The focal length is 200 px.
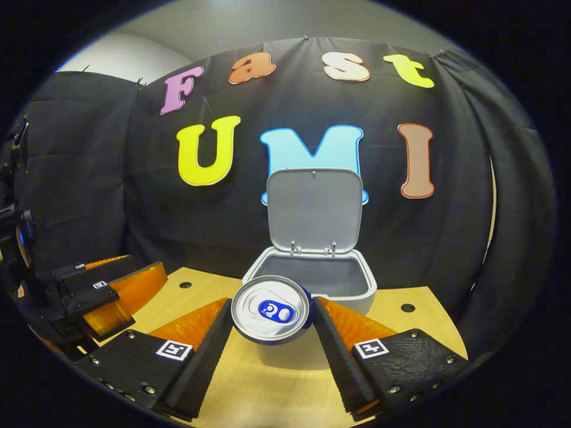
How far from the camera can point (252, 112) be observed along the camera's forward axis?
59.5 cm

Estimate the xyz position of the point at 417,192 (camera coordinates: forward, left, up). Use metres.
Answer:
(0.534, -0.452, 0.085)

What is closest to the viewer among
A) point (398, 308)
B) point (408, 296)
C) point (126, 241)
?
point (398, 308)

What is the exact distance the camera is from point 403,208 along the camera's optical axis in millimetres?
559

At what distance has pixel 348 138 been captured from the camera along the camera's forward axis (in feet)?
1.744

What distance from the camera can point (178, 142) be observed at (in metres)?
0.672

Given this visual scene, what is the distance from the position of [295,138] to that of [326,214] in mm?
338

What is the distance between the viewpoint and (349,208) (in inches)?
14.43

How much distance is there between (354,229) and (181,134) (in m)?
0.778

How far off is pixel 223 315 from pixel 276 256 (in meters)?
0.303

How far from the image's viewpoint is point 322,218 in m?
0.386

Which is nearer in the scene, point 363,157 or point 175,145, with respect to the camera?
point 363,157

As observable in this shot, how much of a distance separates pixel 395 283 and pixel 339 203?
0.541 m

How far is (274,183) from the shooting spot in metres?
0.372

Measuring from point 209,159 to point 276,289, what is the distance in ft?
2.176

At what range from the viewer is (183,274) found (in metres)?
0.739

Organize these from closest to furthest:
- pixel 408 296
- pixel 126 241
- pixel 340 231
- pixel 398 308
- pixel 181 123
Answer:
pixel 340 231, pixel 398 308, pixel 408 296, pixel 181 123, pixel 126 241

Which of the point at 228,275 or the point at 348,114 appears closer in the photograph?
the point at 348,114

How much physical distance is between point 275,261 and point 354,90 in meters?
0.680

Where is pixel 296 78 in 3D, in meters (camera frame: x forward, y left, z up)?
(0.538, -0.053, 0.578)

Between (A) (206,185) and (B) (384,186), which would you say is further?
(A) (206,185)

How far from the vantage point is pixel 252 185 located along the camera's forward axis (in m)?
0.637

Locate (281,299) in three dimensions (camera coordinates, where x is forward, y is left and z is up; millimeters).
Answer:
(128, 2, -72)
